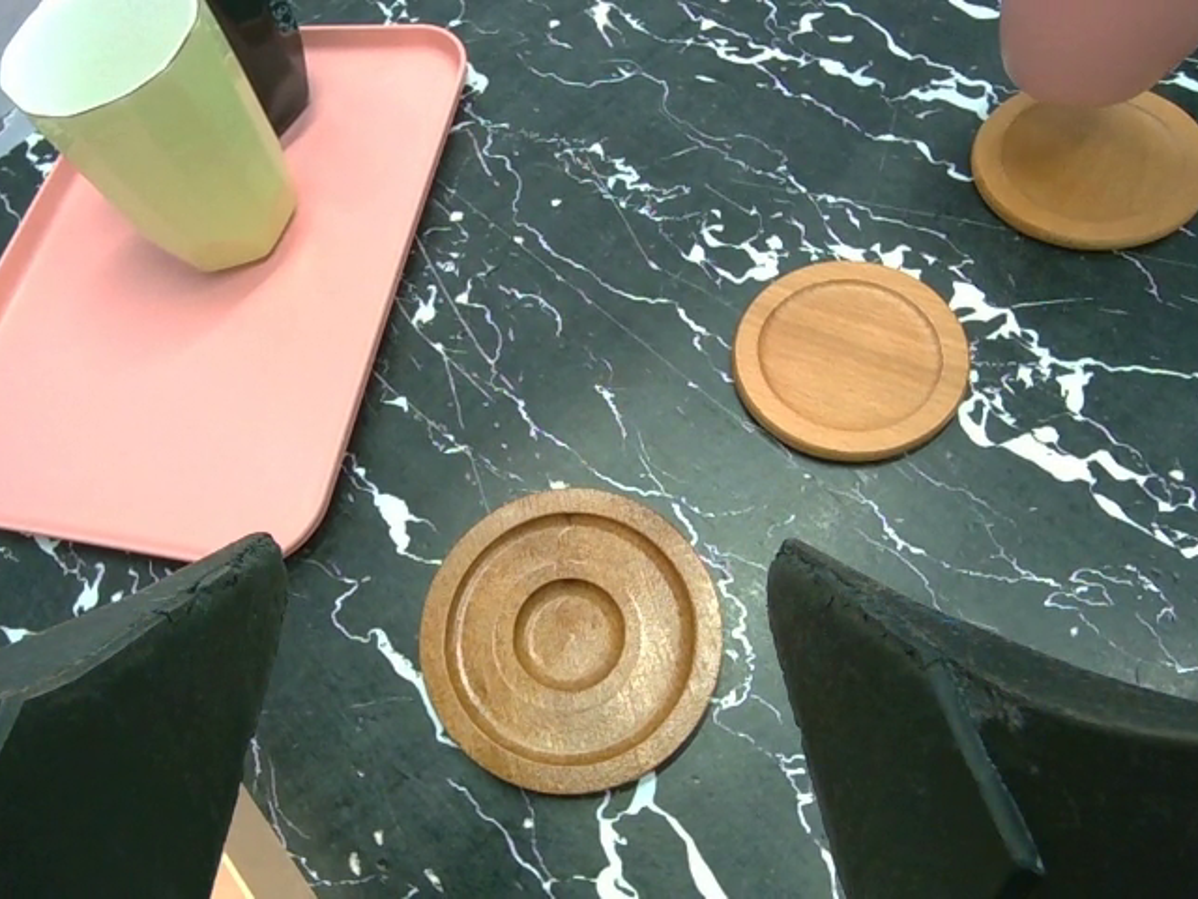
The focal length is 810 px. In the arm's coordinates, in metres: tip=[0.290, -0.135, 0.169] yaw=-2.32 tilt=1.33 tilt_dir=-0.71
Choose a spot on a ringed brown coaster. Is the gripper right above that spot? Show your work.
Ringed brown coaster: pixel (571, 637)
Where the gripper would land: (597, 692)
Offset right in the picture ~ -0.009 m
Offset up in the picture ~ 0.020 m
Picture right, in the arm's axes = (cos(yaw), sin(yaw)) = (cos(-2.32), sin(-2.32)) = (-0.681, -0.732)
Picture up, in the arm's axes = (-sin(yaw), cos(yaw)) = (0.732, -0.681)
Move = offset right * picture right + offset up * picture up = -0.009 * (-0.681, -0.732) + 0.020 * (0.732, -0.681) = (0.021, -0.007) m
Target = tip + move = (0.290, -0.135) + (0.021, -0.007) = (0.311, -0.142) m
Length of the move = sqrt(0.021**2 + (-0.007)**2) = 0.022 m
Lined up (within 0.02 m)? 0.022 >= 0.02, so no
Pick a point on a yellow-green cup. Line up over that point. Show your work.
Yellow-green cup: pixel (124, 83)
Where the gripper would land: (597, 692)
Offset right in the picture ~ -0.160 m
Offset up in the picture ~ 0.205 m
Picture right, in the arm's axes = (cos(yaw), sin(yaw)) = (cos(-2.32), sin(-2.32)) = (-0.681, -0.732)
Picture up, in the arm's axes = (-sin(yaw), cos(yaw)) = (0.732, -0.681)
Move = offset right * picture right + offset up * picture up = -0.160 * (-0.681, -0.732) + 0.205 * (0.732, -0.681) = (0.259, -0.022) m
Target = tip + move = (0.290, -0.135) + (0.259, -0.022) = (0.549, -0.157) m
Length of the move = sqrt(0.259**2 + (-0.022)**2) = 0.260 m
Lined up before the move (within 0.02 m)? 0.260 >= 0.02, so no
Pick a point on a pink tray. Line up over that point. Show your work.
Pink tray: pixel (135, 416)
Where the gripper would land: (597, 692)
Offset right in the picture ~ -0.210 m
Offset up in the picture ~ 0.130 m
Picture right, in the arm's axes = (cos(yaw), sin(yaw)) = (cos(-2.32), sin(-2.32)) = (-0.681, -0.732)
Picture up, in the arm's axes = (-sin(yaw), cos(yaw)) = (0.732, -0.681)
Move = offset right * picture right + offset up * picture up = -0.210 * (-0.681, -0.732) + 0.130 * (0.732, -0.681) = (0.238, 0.065) m
Target = tip + move = (0.290, -0.135) + (0.238, 0.065) = (0.528, -0.070) m
Length of the move = sqrt(0.238**2 + 0.065**2) = 0.247 m
Lined up before the move (within 0.02 m)? 0.247 >= 0.02, so no
